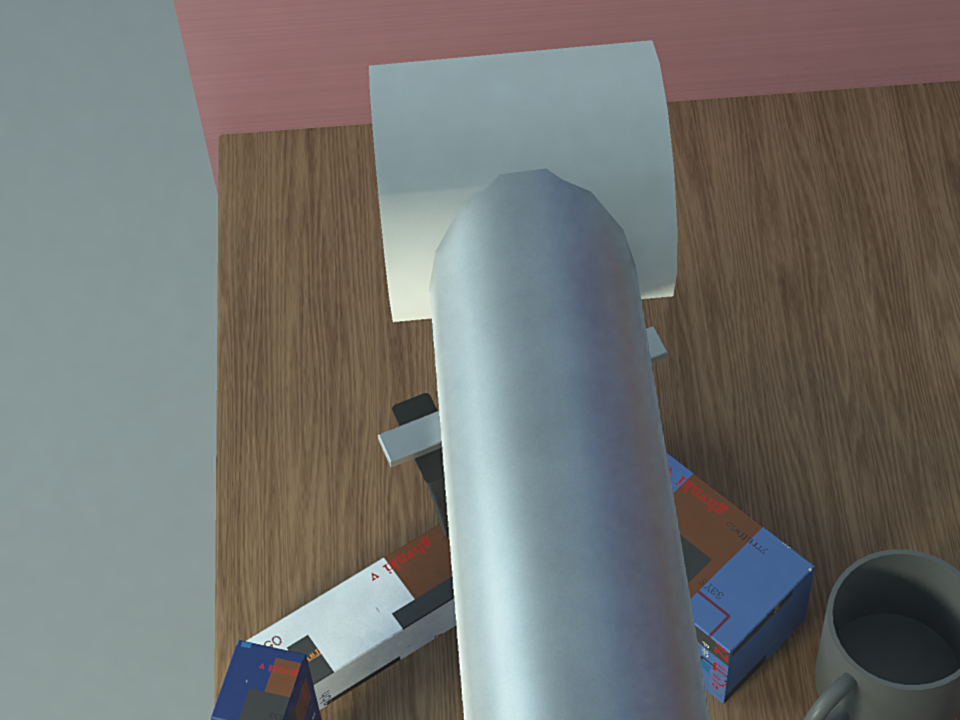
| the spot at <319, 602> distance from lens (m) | 1.27 |
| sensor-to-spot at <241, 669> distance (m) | 1.08 |
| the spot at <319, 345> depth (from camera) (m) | 1.42 |
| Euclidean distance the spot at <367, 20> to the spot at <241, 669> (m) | 0.52 |
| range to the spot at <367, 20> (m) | 1.43 |
